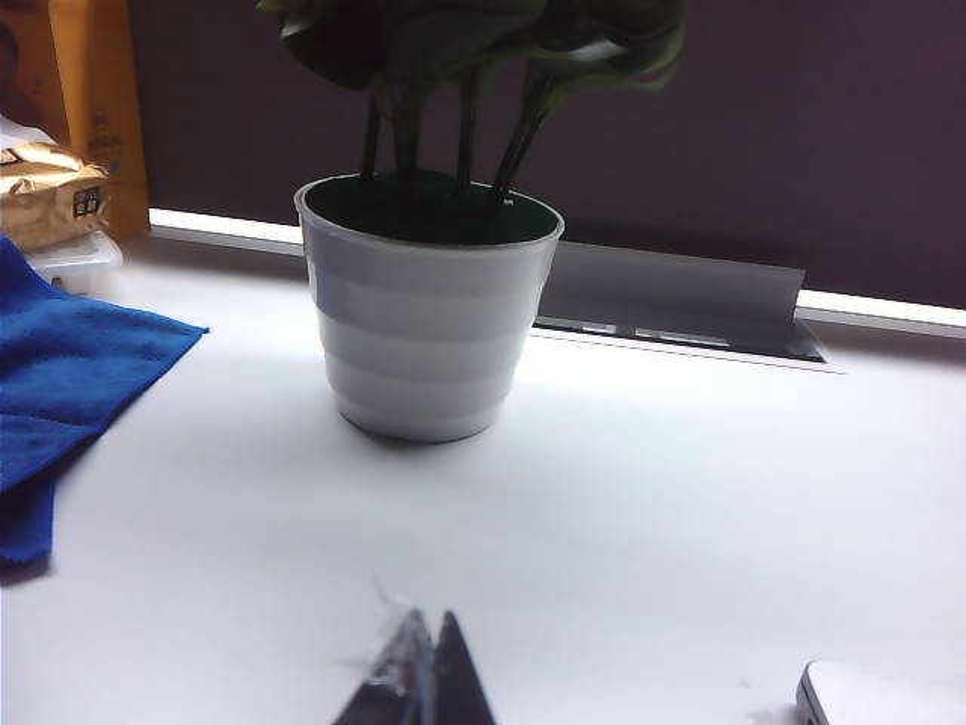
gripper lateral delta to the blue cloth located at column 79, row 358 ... Left by 0.27 metres
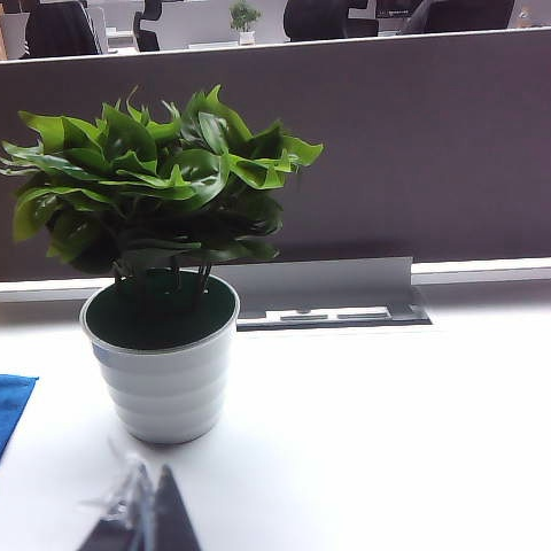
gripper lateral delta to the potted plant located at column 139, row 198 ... Left by 0.04 metres
